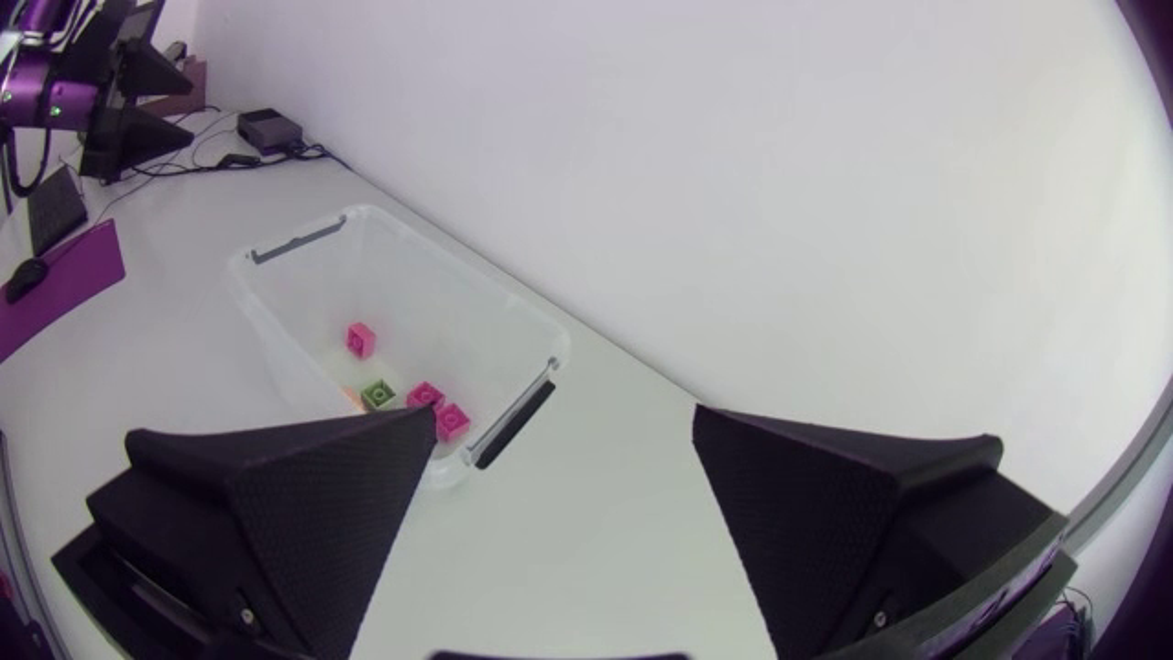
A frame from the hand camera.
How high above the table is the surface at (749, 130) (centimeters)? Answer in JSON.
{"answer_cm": 38}
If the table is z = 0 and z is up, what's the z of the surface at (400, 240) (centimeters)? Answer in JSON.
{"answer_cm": 17}
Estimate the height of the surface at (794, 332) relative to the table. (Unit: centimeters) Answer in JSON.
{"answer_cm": 18}
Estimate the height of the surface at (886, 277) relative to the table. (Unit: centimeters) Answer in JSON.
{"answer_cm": 32}
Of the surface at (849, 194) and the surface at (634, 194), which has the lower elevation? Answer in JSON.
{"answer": "surface at (634, 194)"}
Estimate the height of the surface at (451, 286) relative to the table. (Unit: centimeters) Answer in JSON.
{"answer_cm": 15}
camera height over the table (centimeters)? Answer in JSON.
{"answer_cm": 40}
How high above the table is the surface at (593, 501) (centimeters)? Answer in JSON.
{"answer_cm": 0}
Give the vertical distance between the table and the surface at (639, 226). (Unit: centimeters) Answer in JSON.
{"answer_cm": 19}
